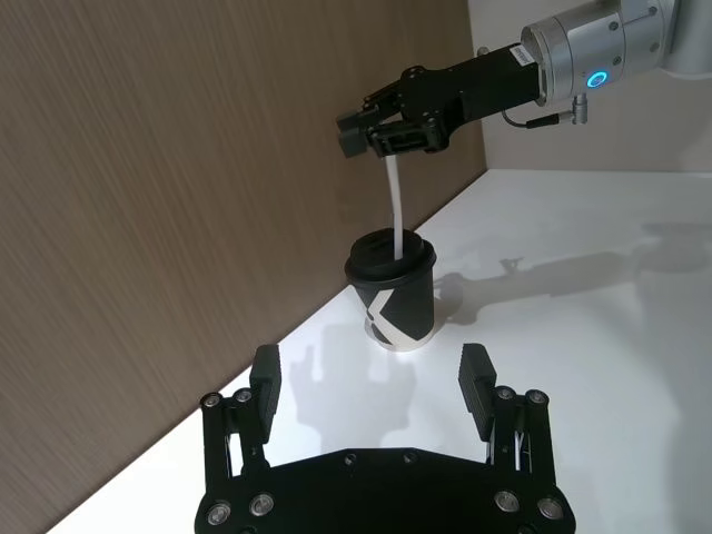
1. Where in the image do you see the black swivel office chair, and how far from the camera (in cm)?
black swivel office chair not found
2. Say whether the black cup is located less than 100 centimetres from the camera that shot this.
yep
